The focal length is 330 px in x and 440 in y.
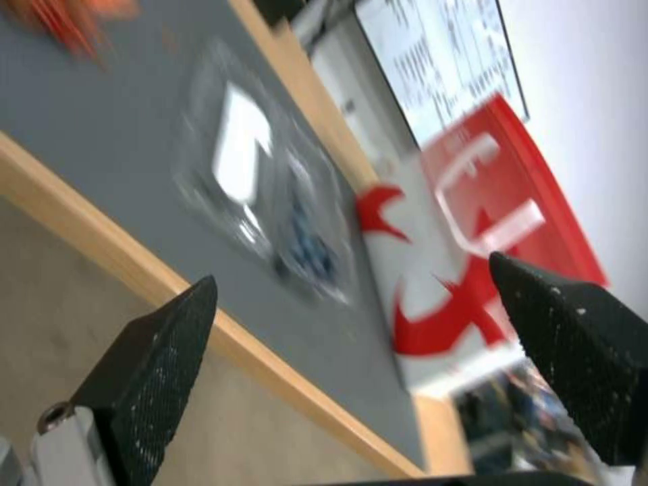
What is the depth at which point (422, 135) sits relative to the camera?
288.5cm

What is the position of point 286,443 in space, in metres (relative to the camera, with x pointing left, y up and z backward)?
(0.140, -0.601, -1.339)

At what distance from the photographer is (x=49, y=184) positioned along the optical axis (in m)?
0.180

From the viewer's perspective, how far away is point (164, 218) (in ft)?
0.788

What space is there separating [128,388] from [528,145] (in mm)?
504

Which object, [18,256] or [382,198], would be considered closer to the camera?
[382,198]

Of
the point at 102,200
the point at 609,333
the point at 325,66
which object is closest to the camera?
the point at 609,333

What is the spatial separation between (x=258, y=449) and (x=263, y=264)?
105.9cm

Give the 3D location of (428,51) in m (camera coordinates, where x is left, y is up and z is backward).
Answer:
(-0.826, 1.126, -2.497)

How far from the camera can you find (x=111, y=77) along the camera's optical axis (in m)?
0.245

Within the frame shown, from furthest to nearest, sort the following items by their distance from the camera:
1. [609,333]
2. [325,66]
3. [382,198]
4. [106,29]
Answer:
[325,66] → [382,198] → [106,29] → [609,333]

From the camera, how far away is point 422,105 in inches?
107.59

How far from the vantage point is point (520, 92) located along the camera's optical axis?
8.366 ft

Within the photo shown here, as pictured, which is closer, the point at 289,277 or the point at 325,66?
the point at 289,277

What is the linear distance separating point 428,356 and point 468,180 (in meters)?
0.202

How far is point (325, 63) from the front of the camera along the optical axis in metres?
2.776

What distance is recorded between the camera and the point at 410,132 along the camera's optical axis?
290.3cm

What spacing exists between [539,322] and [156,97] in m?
0.300

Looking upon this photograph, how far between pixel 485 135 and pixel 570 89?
8.616ft

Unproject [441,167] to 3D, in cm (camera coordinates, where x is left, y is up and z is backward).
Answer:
(-19.2, 9.6, -52.1)

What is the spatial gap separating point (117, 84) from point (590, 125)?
3252 millimetres

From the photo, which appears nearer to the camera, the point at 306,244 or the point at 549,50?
the point at 306,244

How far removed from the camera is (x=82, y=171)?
19.9 cm
